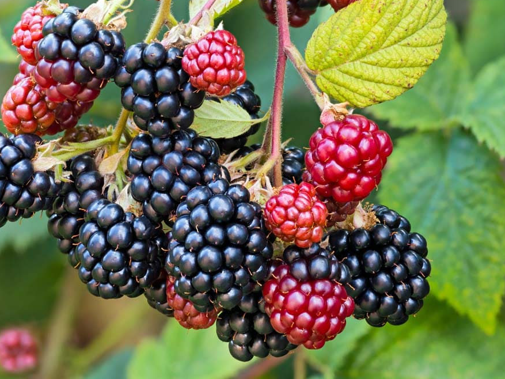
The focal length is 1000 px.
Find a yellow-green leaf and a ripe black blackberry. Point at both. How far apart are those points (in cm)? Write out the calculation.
Yellow-green leaf: at (378, 45), depth ≈ 18.8 cm
Ripe black blackberry: at (217, 247), depth ≈ 17.9 cm
Difference in the image plane ≈ 4.8 cm
Depth difference = 18.8 - 17.9 = 0.9 cm
Distance = √(difference in the image plane² + depth difference²) = √(4.8² + 0.9²) = 4.9 cm
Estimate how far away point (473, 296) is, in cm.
24.6
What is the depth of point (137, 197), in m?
0.188
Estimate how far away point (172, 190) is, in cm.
18.5
